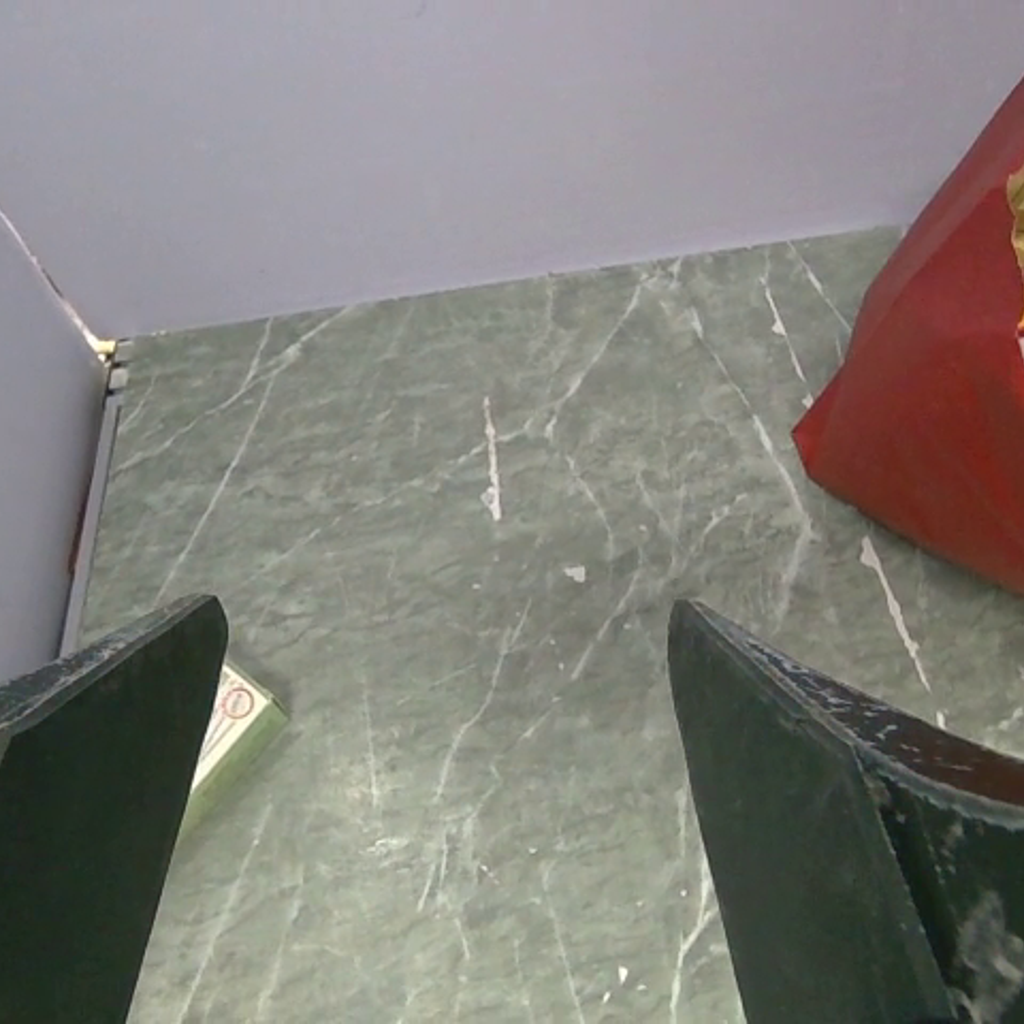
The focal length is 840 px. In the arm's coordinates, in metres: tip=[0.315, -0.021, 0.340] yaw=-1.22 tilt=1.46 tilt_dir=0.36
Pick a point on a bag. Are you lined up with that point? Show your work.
Bag: at (920, 436)
Where the gripper would land, going straight down: (543, 917)
Gap right in the picture ≈ 0.186 m
Gap up in the picture ≈ 0.181 m
Picture right, in the arm's axes = (cos(yaw), sin(yaw)) = (cos(-1.22), sin(-1.22)) = (0.344, -0.939)
Picture up, in the arm's axes = (-sin(yaw), cos(yaw)) = (0.939, 0.344)
Move = gap right × picture right + gap up × picture up = 0.186 × (0.344, -0.939) + 0.181 × (0.939, 0.344) = (0.234, -0.112) m
Target = tip + move = (0.315, -0.021) + (0.234, -0.112) = (0.549, -0.133) m
Length of the move = √(0.234² + (-0.112)²) = 0.259 m
Lined up (within 0.02 m)? 0.259 ≥ 0.02, so no
